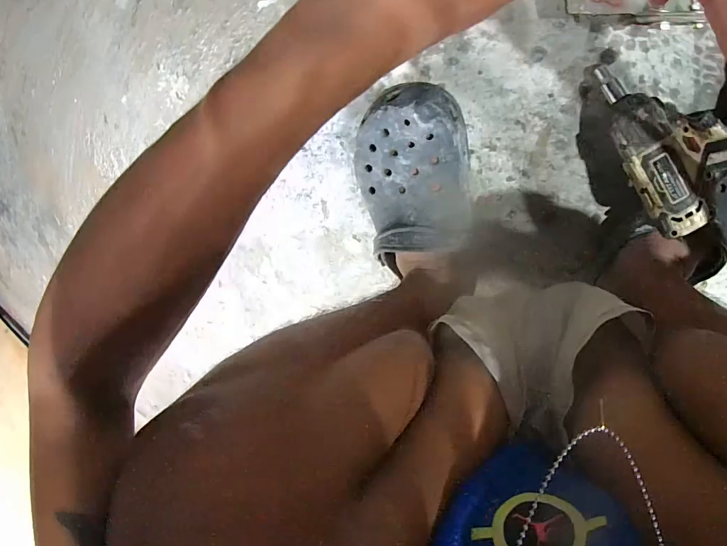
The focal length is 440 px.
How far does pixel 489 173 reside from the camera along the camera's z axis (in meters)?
0.434

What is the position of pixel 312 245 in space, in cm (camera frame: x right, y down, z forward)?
(-6.8, -3.6, 58.0)

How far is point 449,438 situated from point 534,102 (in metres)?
0.310

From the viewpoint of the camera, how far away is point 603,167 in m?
0.387

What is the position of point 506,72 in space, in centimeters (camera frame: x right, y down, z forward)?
(12.4, -18.4, 35.2)

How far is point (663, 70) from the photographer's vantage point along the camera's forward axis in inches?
11.50

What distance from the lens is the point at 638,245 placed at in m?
0.367

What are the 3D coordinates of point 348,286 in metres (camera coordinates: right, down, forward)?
(-0.022, 0.019, 0.624)

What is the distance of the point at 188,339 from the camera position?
2.949 ft

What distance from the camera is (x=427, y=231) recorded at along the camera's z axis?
1.333 feet

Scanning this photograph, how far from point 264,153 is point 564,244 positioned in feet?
1.352

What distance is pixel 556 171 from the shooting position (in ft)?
1.334

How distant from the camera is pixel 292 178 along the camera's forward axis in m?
0.515

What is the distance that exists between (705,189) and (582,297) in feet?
0.461

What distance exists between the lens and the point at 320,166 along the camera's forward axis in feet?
1.608
